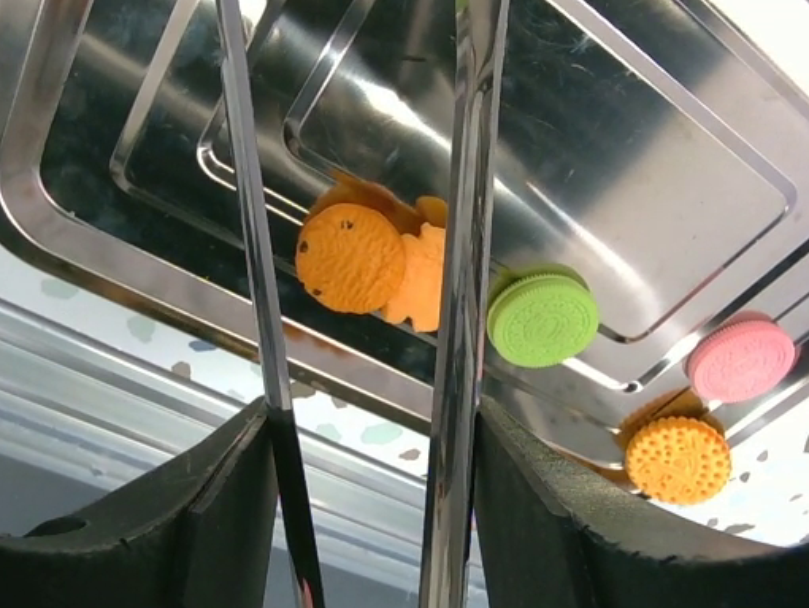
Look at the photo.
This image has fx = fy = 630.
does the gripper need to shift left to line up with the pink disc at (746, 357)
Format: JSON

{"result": false}

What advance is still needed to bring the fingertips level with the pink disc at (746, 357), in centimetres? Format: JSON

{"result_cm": 8.7}

